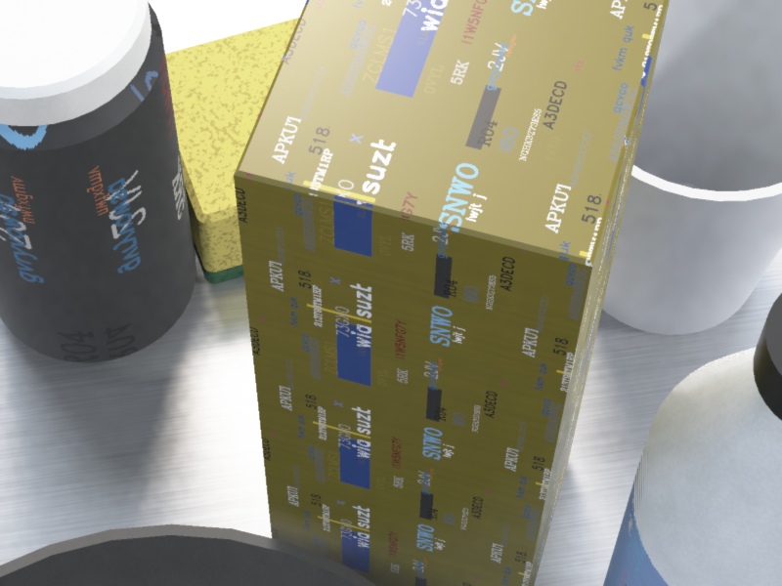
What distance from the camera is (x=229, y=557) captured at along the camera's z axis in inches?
18.60

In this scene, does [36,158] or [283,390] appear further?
[36,158]

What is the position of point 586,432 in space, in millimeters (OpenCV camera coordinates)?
(58, 42, 549)

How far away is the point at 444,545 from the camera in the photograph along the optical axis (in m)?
0.45

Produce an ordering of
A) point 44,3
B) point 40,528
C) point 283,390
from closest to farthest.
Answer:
point 283,390, point 44,3, point 40,528

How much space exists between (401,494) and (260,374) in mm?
53

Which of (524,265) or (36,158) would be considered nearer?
(524,265)

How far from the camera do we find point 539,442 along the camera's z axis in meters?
0.39

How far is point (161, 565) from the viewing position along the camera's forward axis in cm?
47.5

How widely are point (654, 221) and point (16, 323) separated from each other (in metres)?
0.19

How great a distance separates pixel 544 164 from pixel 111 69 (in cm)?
15.2

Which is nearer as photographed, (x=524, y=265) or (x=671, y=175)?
(x=524, y=265)

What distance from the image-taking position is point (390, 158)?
1.108 ft

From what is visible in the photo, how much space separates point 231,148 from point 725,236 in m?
0.15

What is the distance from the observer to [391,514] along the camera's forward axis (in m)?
0.44

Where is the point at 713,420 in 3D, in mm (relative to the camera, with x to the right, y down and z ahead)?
(66, 26, 376)

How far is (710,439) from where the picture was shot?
376 mm

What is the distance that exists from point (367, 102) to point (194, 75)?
0.23 meters

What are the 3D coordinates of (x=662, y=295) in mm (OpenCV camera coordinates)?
(80, 1, 540)

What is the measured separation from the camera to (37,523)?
53.2 centimetres

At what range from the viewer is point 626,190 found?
1.347ft

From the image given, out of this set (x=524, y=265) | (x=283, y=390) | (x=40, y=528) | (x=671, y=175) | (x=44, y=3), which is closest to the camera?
(x=524, y=265)
